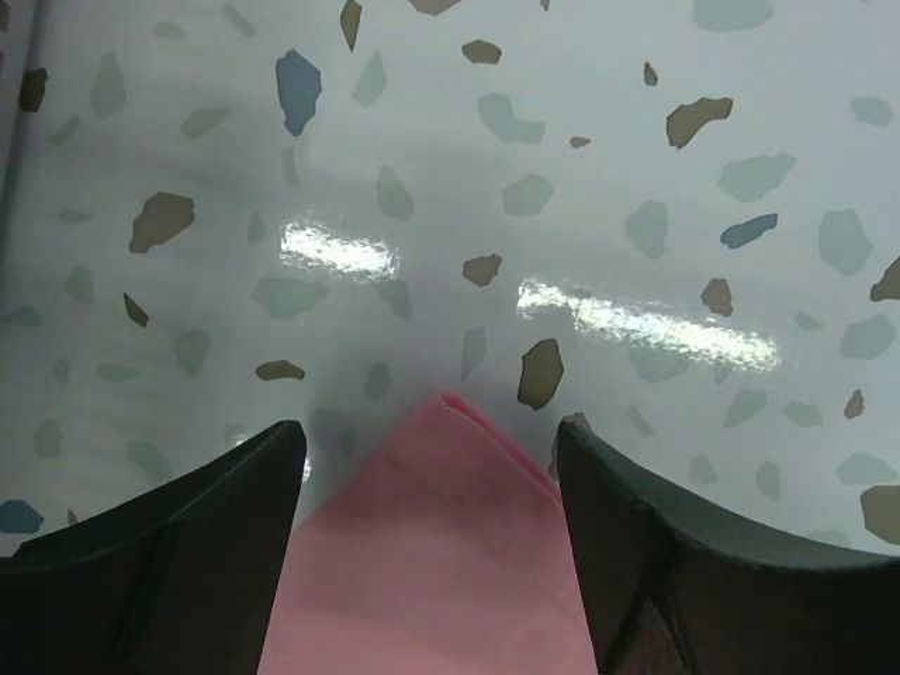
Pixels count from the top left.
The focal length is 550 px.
How distant is the pink cloth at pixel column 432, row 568 from the gripper fingertips?
=> 4.7 cm
